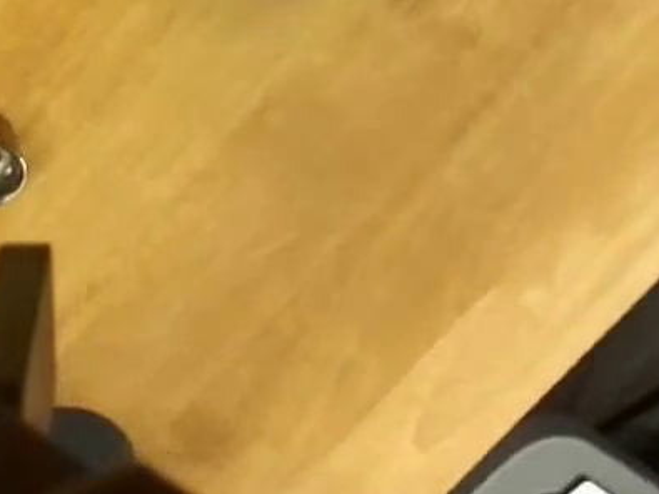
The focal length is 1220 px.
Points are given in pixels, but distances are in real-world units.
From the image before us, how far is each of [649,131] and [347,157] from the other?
0.135 m

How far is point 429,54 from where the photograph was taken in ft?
1.602

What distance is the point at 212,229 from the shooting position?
493mm

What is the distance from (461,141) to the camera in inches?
20.12

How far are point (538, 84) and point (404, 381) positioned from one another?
144 millimetres

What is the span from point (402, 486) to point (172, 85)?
9.04 inches

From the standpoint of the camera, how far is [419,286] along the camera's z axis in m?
0.537

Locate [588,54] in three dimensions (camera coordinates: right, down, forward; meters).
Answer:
(0.104, -0.079, 0.512)

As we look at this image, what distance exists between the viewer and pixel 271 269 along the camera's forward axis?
20.09 inches

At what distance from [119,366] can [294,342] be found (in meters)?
0.076

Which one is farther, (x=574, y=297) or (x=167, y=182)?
(x=574, y=297)

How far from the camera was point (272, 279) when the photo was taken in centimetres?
51.3

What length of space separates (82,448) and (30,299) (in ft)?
1.230

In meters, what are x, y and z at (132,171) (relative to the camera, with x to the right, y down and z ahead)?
(-0.077, -0.029, 0.469)

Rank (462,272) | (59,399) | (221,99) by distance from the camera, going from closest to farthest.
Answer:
(221,99)
(59,399)
(462,272)

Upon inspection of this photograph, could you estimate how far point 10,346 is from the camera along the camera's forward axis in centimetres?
12.6

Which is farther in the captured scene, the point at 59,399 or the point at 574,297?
the point at 574,297

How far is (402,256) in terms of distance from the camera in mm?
528

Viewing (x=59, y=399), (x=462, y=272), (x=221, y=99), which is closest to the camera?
(x=221, y=99)

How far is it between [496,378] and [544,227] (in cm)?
7.4

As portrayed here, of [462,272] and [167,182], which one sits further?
[462,272]

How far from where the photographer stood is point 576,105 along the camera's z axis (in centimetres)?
52.1

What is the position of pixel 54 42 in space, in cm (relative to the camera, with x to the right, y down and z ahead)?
(-10.0, -7.4, 43.4)
